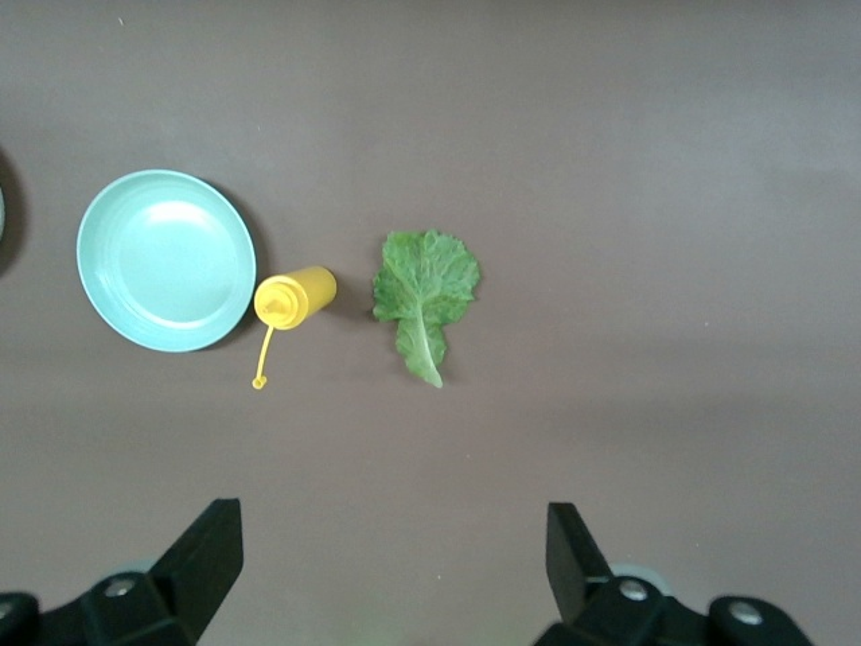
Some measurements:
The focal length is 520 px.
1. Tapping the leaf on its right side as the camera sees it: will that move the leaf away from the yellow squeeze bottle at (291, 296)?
no
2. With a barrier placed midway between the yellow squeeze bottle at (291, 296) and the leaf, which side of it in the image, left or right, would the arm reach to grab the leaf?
right
